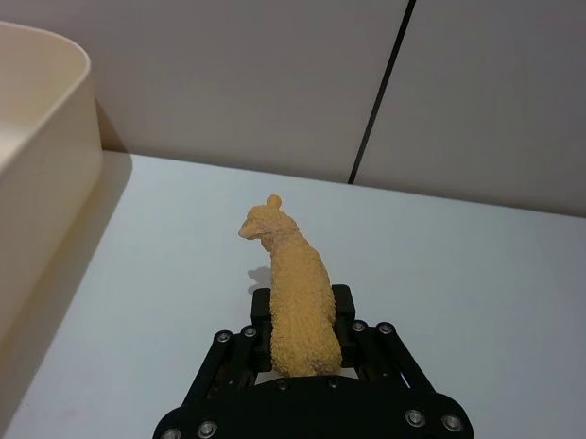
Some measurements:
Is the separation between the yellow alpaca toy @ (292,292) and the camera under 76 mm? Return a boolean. False
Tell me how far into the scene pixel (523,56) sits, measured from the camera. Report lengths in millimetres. The camera is 254 mm from pixel (523,56).
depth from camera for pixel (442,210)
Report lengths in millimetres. 303 mm, roughly.
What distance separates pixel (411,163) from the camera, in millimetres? Pixel (411,163) sits about 318 mm away.
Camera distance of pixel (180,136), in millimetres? Roughly 298 mm.
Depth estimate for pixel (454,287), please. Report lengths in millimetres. Approximately 253 mm.
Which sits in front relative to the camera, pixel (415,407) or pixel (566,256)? Pixel (415,407) is nearer the lens.
